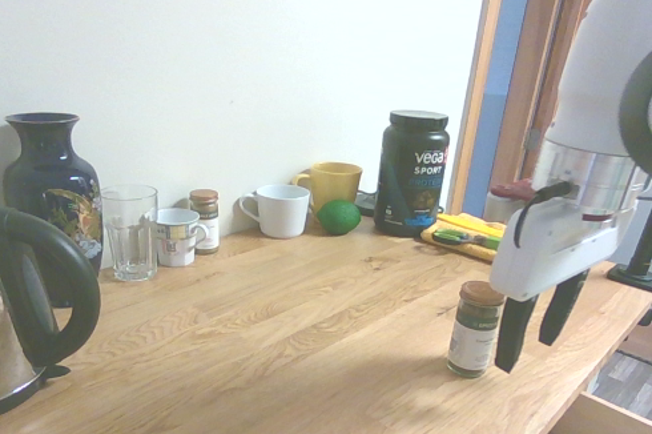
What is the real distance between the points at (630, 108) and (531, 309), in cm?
20.0
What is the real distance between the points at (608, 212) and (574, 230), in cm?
3.3
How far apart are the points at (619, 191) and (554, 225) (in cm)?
6.6
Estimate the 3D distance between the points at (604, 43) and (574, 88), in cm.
3.8
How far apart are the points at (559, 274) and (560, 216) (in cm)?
7.0
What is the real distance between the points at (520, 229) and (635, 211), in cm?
18.8
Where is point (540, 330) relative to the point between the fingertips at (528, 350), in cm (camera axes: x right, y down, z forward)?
2.6, -1.8, 2.7
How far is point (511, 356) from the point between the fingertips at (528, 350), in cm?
5.2
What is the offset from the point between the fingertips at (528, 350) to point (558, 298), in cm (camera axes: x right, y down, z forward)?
3.3, -5.5, 0.3
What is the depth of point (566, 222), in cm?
43.4
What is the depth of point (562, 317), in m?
0.559
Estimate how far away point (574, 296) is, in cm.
54.4
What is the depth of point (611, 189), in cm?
43.0
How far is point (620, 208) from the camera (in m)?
0.440
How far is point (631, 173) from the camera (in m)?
0.425
